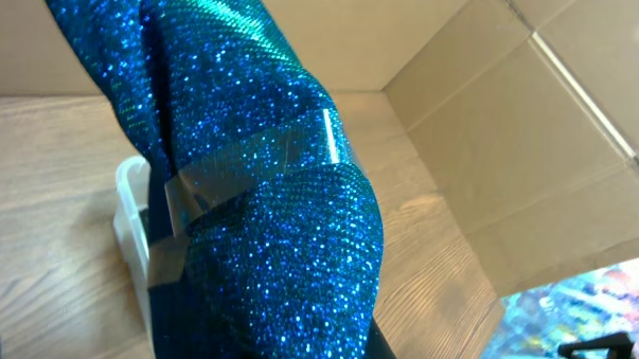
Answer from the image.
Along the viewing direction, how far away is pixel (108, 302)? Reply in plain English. In this image, the depth of pixel (108, 302) is roughly 44.2 cm.
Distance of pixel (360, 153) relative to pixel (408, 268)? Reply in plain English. In the real scene, pixel (408, 268) and pixel (360, 153) are separated by 32.7 cm, point to point.
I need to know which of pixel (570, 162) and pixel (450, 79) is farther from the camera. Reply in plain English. Of the two, pixel (570, 162) and pixel (450, 79), the farther is pixel (450, 79).
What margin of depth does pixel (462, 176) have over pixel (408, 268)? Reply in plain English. The extra depth of pixel (462, 176) over pixel (408, 268) is 21.3 cm.
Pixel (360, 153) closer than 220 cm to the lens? yes
